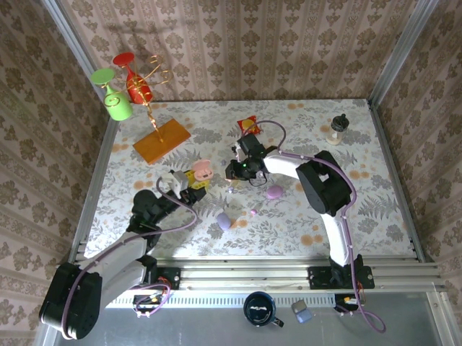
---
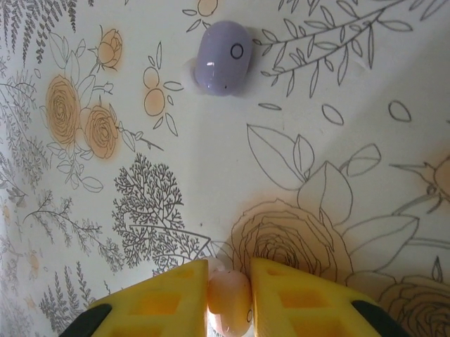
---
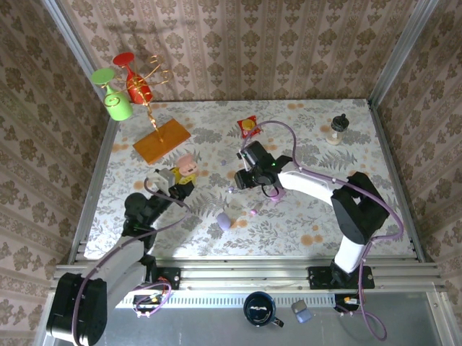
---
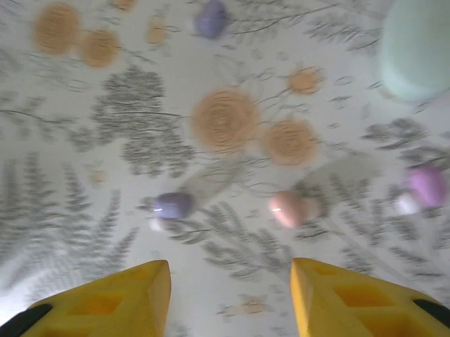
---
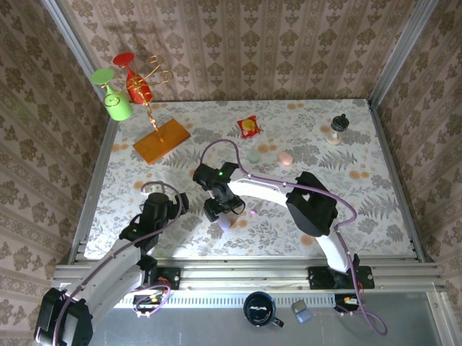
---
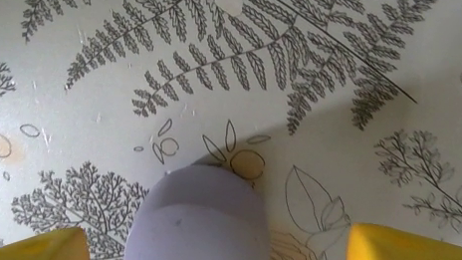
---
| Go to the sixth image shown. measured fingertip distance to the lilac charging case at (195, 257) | 1.2 cm |
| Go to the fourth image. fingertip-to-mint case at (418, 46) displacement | 9.2 cm right, then 7.0 cm up, then 7.3 cm forward |
